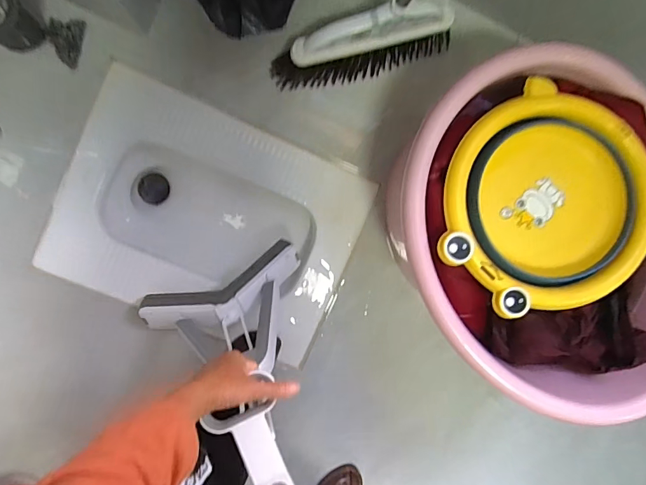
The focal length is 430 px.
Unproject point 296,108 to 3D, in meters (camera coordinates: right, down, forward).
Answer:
(-0.057, -0.283, 0.915)

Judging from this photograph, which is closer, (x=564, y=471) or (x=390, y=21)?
(x=390, y=21)

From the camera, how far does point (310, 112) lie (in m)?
0.922

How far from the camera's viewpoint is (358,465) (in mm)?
1009

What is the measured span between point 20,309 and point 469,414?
105.5cm

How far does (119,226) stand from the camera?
967 mm

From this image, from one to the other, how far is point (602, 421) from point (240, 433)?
50.7 cm

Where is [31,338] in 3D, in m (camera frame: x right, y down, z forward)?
(-0.646, 0.212, 0.940)

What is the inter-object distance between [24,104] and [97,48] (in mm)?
181

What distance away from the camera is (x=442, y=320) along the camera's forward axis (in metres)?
0.629

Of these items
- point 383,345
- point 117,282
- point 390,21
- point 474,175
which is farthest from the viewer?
point 383,345

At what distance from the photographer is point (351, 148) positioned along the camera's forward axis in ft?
3.142

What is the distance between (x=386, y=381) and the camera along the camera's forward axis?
1011 mm

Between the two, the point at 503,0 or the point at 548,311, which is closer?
the point at 548,311

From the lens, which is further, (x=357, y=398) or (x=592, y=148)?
(x=357, y=398)

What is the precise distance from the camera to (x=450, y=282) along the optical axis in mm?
665

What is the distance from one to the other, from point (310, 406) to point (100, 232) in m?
0.591

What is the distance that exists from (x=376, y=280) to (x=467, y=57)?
20.40 inches

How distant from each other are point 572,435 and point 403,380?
0.454m

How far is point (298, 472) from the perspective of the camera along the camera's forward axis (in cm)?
96.2

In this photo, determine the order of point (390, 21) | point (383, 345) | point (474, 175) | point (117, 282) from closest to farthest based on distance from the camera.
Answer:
point (474, 175) → point (390, 21) → point (117, 282) → point (383, 345)

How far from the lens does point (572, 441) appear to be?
42.52 inches

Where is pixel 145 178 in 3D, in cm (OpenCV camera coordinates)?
(-45.4, -16.3, 109.0)
